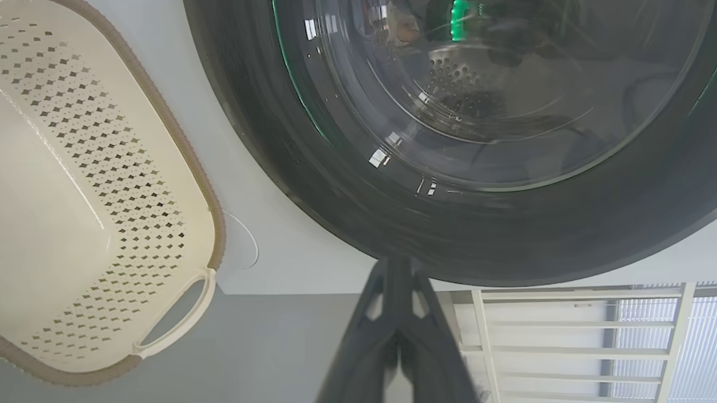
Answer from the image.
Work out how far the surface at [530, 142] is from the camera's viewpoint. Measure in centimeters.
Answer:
Seen from the camera, the surface at [530, 142] lies at a depth of 33.4 cm.
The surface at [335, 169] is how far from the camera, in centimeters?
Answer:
The surface at [335, 169] is at a depth of 36.0 cm.
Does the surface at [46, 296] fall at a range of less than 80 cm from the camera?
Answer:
yes
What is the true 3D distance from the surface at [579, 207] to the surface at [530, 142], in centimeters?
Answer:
The vector from the surface at [579, 207] to the surface at [530, 142] has a length of 7.1 cm.
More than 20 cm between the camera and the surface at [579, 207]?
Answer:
yes
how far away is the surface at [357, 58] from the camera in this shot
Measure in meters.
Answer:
The surface at [357, 58] appears at a camera distance of 0.351 m.
